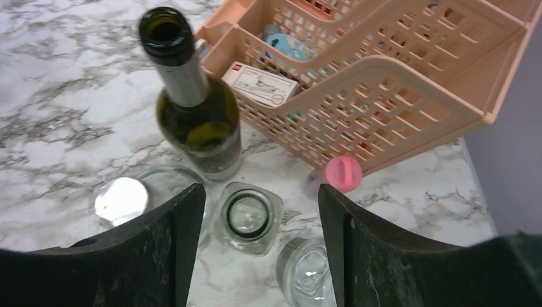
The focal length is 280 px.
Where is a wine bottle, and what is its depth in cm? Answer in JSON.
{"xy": [196, 105], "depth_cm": 20.6}
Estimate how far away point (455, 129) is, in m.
0.19
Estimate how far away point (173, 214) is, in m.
0.10
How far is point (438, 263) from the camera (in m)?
0.04
